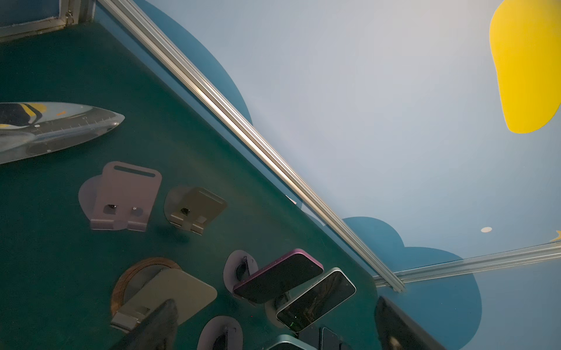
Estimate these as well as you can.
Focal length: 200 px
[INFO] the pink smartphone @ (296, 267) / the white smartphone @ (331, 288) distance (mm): 98
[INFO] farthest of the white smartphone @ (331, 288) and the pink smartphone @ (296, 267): white smartphone
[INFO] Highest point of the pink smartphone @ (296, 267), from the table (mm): 166
